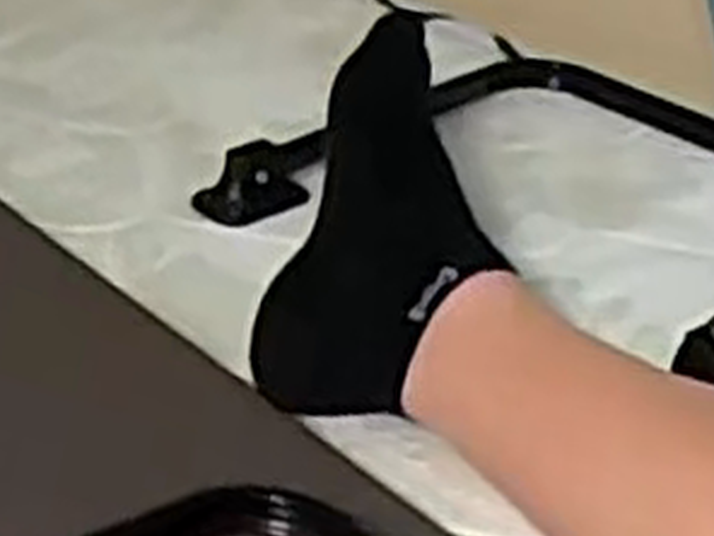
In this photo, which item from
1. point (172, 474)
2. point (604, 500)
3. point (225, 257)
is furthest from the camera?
point (225, 257)

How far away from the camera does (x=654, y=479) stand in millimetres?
568

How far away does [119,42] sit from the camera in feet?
3.362

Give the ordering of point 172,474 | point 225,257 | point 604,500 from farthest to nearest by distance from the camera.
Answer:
point 225,257 → point 172,474 → point 604,500

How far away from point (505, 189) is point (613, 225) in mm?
62

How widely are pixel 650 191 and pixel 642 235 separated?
0.045 m

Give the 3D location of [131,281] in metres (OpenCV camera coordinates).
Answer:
(-0.105, 0.006, 0.772)

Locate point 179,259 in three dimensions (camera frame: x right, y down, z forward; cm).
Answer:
(-8.5, -0.4, 79.1)

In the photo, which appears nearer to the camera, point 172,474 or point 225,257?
point 172,474

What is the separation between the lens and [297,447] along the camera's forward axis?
660 millimetres

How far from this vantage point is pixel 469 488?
2.143 ft

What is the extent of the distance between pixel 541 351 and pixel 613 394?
1.45 inches

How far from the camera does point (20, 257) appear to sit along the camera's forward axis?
0.767 metres

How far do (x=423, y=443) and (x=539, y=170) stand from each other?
0.790 feet

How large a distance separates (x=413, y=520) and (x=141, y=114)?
0.368m

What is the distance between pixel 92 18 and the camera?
1059 mm

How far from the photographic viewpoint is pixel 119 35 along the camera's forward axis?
1041mm

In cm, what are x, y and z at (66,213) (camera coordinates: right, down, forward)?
(-14.5, -2.7, 82.1)

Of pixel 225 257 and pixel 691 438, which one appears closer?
pixel 691 438

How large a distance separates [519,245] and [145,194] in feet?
0.627

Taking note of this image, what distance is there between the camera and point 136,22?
1059 millimetres

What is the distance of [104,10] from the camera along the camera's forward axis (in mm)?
1075

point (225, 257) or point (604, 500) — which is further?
point (225, 257)
